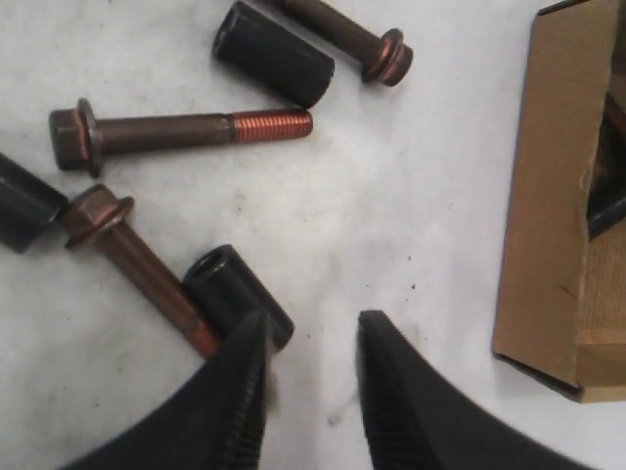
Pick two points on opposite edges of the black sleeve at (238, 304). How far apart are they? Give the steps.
Physical span ≈ 1.8 cm
Opposite edges: (213, 325), (262, 286)
Apparent span = √((262 − 213)² + (325 − 286)²) = 63 px
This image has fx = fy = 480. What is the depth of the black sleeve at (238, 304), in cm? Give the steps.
Distance from the camera = focal length × physical span / apparent span = 480 × 1.8 / 63 = 13.7 cm
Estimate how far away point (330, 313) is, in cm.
17.1
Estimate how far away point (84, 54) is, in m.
0.132
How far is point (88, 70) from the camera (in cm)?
13.2
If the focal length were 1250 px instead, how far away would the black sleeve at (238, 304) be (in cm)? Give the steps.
Distance from the camera = focal length × physical span / apparent span = 1250 × 1.8 / 63 = 35.7 cm
